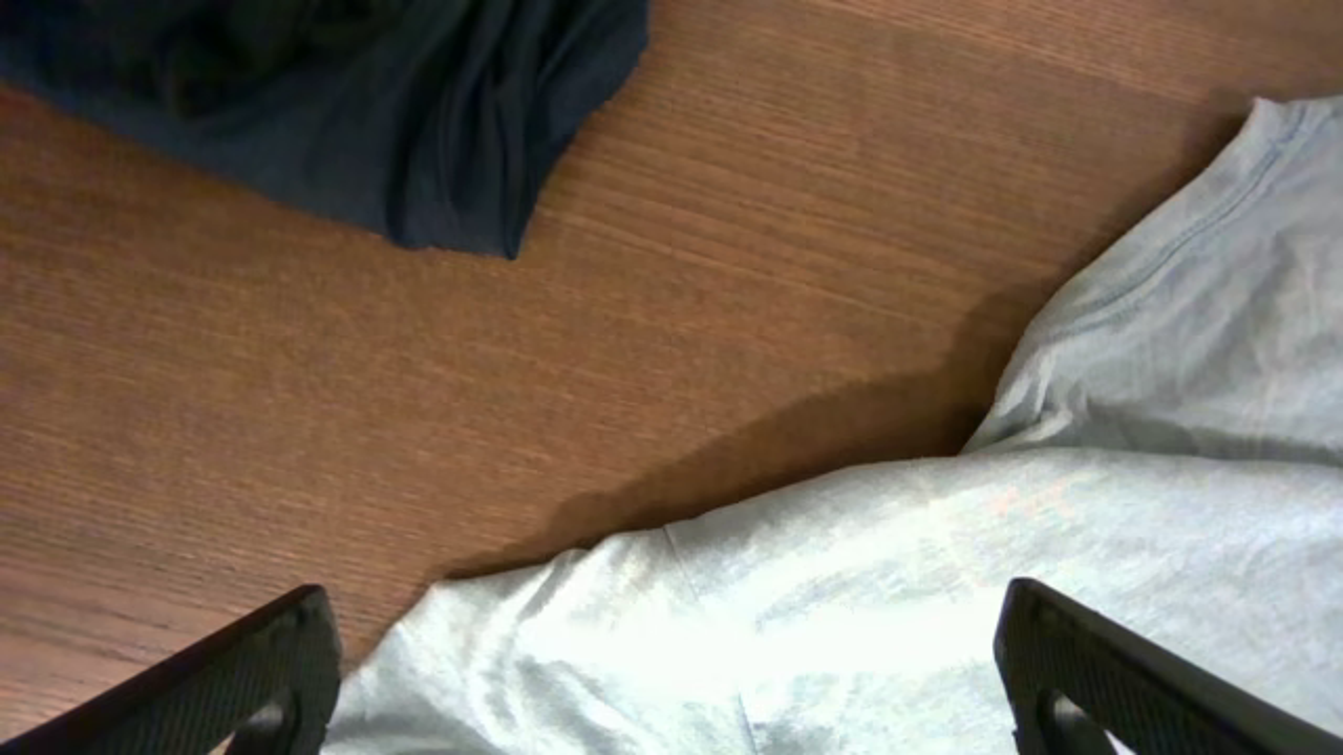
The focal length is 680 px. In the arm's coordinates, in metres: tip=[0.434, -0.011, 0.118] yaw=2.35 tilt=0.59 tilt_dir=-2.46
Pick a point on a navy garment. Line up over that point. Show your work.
Navy garment: at (389, 112)
Going straight down, the gripper lands at: (644, 533)
Error right in the image ≈ -0.076 m
Error up in the image ≈ 0.121 m
Image right, in the arm's axes = (cos(yaw), sin(yaw)) = (cos(2.35), sin(2.35)) = (-0.703, 0.711)
Image up, in the arm's axes = (-sin(yaw), cos(yaw)) = (-0.711, -0.703)
Move = error right · image right + error up · image up = -0.076 · (-0.703, 0.711) + 0.121 · (-0.711, -0.703) = (-0.033, -0.139) m
New position = tip + move = (0.434, -0.011) + (-0.033, -0.139) = (0.401, -0.150) m
Distance to move = √((-0.033)² + (-0.139)²) = 0.143 m
Lined up already (within 0.02 m)? 0.143 ≥ 0.02, so no
